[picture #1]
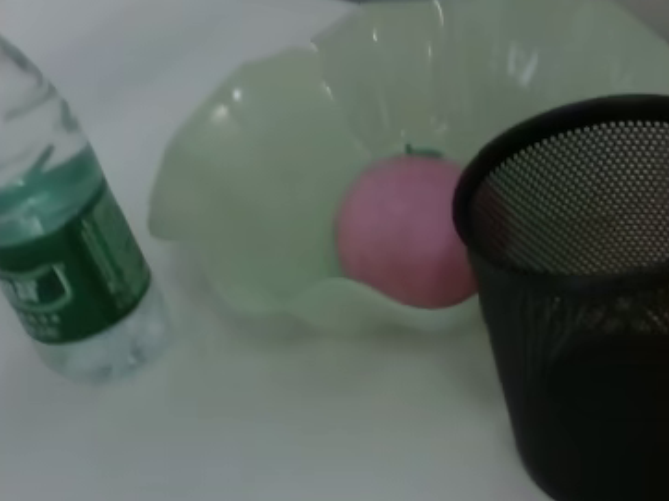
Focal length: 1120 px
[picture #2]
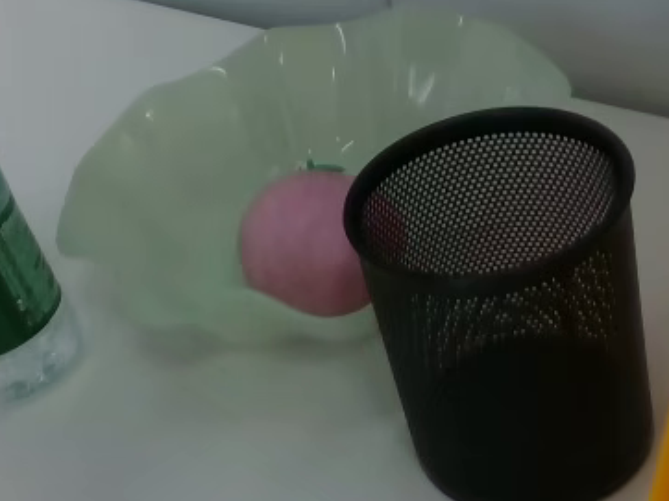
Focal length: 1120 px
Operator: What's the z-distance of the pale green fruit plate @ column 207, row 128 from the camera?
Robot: 54.1 centimetres
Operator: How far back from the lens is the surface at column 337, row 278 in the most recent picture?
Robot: 42.2 centimetres
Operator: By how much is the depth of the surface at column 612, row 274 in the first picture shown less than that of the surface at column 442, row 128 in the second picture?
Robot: 7.2 centimetres
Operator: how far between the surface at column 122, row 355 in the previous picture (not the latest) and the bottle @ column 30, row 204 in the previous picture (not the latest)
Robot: 8.2 centimetres
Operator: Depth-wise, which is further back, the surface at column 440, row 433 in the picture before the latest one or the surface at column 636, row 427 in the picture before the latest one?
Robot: The surface at column 440, row 433 in the picture before the latest one
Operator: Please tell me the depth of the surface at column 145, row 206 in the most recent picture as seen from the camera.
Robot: 50.7 centimetres
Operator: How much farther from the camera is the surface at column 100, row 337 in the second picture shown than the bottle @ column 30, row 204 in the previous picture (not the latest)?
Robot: 7.9 centimetres
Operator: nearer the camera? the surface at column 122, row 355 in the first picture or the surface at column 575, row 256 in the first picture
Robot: The surface at column 575, row 256 in the first picture
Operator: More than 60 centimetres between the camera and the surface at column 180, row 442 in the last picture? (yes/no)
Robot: No
